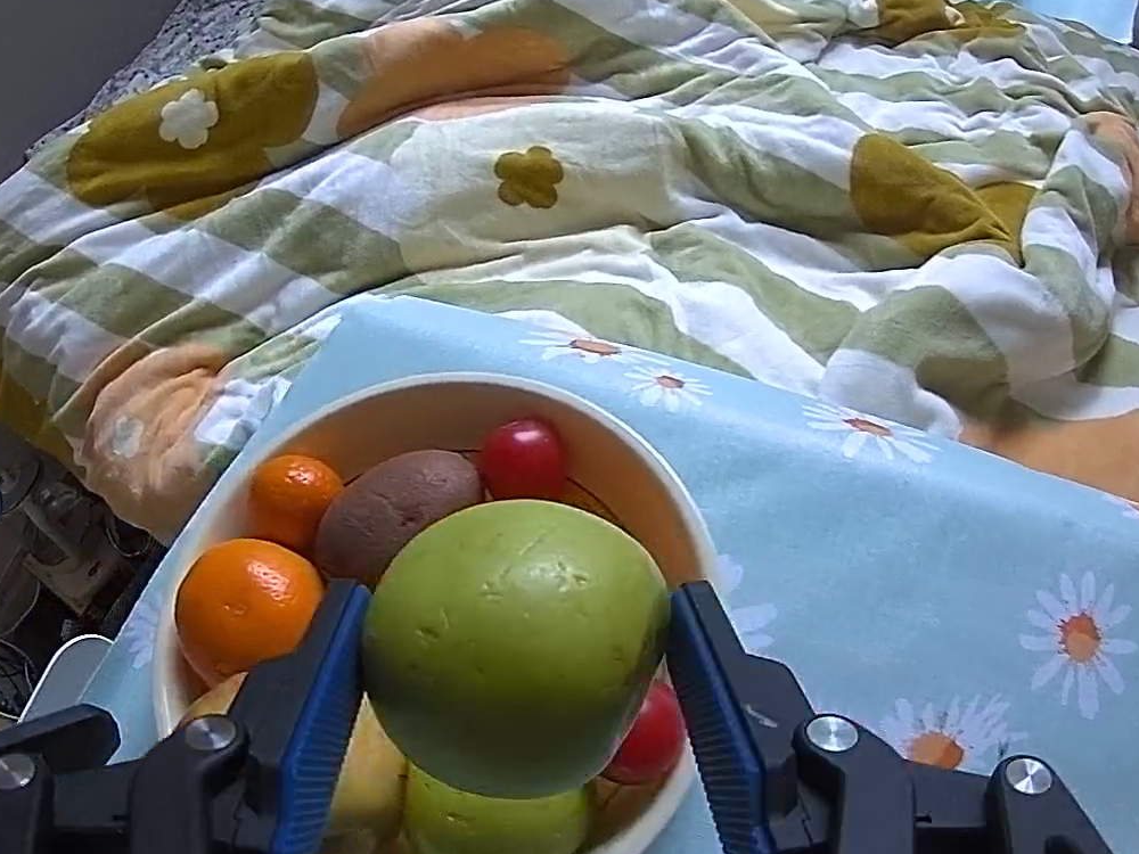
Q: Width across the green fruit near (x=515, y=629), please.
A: Around 4.5 centimetres across.
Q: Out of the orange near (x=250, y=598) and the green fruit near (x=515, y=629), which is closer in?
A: The green fruit, by the look of it.
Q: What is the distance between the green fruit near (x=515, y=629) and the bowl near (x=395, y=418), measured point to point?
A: ~18.5 centimetres
